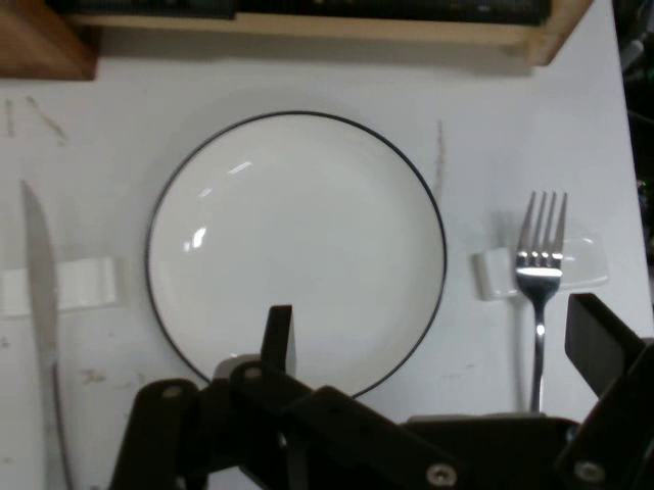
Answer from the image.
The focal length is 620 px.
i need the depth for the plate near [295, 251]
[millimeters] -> The plate near [295, 251] sits about 403 millimeters away.
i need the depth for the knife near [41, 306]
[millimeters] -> The knife near [41, 306] sits about 394 millimeters away.
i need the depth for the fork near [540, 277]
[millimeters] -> The fork near [540, 277] sits about 388 millimeters away.
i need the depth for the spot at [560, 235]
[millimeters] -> The spot at [560, 235] sits about 389 millimeters away.
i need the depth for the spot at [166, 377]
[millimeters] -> The spot at [166, 377] sits about 397 millimeters away.
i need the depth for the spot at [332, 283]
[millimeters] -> The spot at [332, 283] sits about 399 millimeters away.
